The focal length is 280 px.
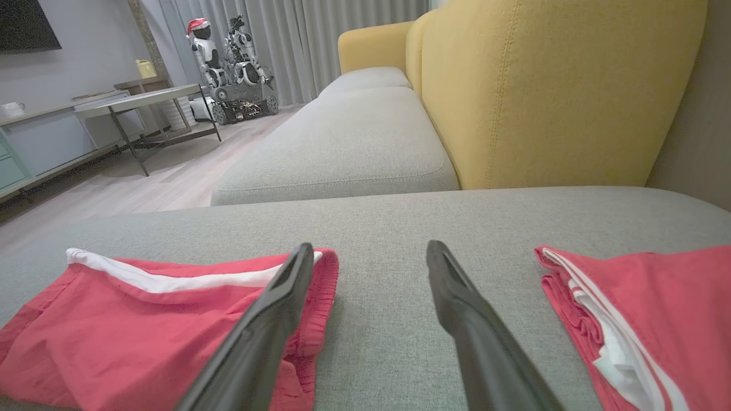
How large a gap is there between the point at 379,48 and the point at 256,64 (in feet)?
4.600

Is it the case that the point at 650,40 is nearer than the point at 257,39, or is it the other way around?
the point at 650,40

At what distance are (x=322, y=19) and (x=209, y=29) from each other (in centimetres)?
125.6

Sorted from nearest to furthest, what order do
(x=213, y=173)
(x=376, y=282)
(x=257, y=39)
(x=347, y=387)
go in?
(x=347, y=387)
(x=376, y=282)
(x=213, y=173)
(x=257, y=39)

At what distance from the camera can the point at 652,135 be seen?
1.387 ft

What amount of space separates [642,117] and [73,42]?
359.7cm

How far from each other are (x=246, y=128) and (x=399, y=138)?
2504 mm

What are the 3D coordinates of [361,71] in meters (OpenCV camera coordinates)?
(-0.037, -1.345, 2.388)

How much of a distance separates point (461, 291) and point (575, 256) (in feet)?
0.647

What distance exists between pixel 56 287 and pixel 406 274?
13.54 inches

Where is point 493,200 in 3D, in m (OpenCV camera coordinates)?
(0.168, -0.037, 0.368)

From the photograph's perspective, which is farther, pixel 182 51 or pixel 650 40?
pixel 182 51

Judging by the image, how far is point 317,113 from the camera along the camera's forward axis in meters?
1.005

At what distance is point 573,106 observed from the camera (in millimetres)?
407

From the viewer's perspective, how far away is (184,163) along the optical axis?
1972 mm

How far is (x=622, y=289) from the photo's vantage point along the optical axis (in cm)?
18.9

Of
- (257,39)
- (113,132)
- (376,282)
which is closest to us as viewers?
(376,282)

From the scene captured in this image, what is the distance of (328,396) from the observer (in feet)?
0.580

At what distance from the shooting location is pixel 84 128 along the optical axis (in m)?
1.946

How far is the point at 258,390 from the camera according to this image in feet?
0.210

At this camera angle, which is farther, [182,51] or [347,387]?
[182,51]

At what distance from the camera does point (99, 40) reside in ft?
7.801

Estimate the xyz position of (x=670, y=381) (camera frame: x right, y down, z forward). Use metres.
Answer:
(0.157, 0.079, 0.135)
